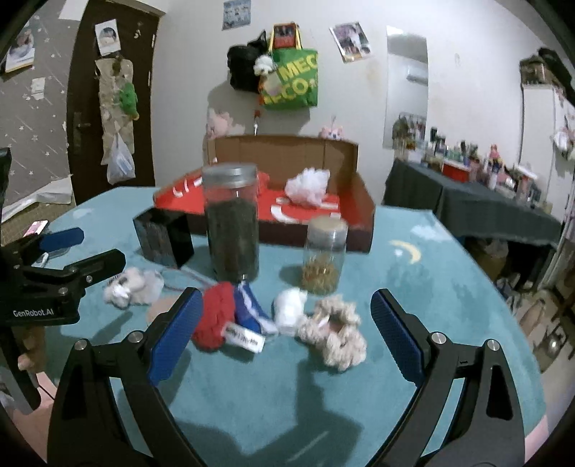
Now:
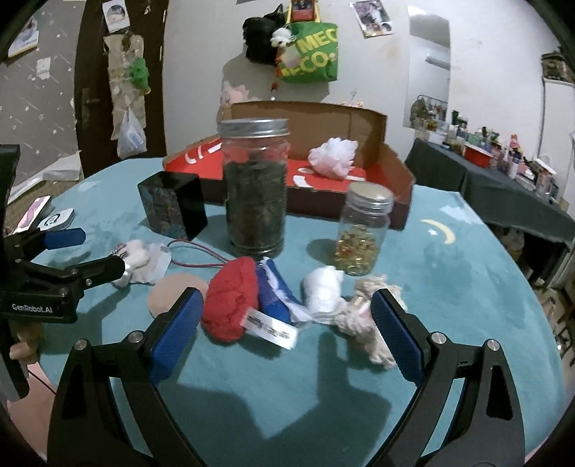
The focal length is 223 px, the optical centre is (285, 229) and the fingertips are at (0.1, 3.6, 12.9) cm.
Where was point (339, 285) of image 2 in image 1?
[302, 304]
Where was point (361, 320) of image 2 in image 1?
[319, 332]
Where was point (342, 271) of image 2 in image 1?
[307, 292]
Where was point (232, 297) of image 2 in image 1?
[214, 313]
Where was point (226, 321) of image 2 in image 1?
[209, 332]
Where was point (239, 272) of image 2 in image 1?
[220, 294]
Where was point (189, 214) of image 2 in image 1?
[178, 245]
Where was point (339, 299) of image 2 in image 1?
[301, 315]
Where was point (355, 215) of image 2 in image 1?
[314, 246]
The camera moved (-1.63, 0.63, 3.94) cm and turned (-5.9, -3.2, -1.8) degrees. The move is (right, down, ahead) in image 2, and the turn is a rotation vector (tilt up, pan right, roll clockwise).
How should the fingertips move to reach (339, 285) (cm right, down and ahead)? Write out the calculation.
Match in image 1: (302, 304)
Lens distortion: too large to triangulate
Depth by eye ≈ 16.8 cm
Right of the camera ≈ 4.3 cm
Down from the camera ≈ 4.5 cm
Offset = (right, down, depth) - fingertips = (4.3, 4.5, 16.8) - (0.1, 3.6, 12.9) = (4.2, 0.9, 3.9) cm
Between the fingers? no
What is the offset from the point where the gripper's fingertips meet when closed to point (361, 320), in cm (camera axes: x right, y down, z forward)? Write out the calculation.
Match in image 1: (319, 332)
Lens distortion: too large to triangulate
Depth by eye ≈ 13.4 cm
Right of the camera ≈ 5.1 cm
Down from the camera ≈ 6.2 cm
Offset = (right, down, depth) - fingertips = (5.1, 6.2, 13.4) - (0.1, 3.6, 12.9) = (5.0, 2.6, 0.5) cm
Between the fingers? no
